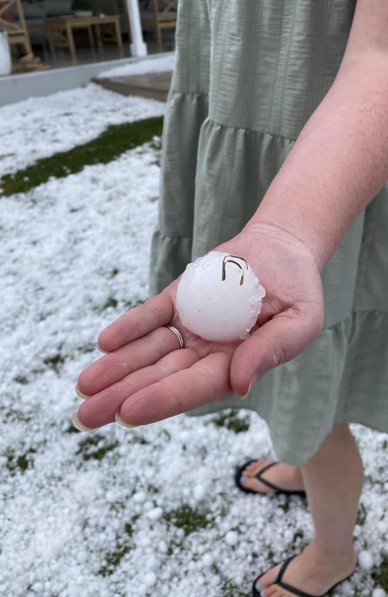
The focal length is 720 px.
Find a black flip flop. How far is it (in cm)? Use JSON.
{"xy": [264, 481], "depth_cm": 126.1}
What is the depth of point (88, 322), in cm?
166.9
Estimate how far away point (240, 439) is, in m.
1.363
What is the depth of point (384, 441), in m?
1.334
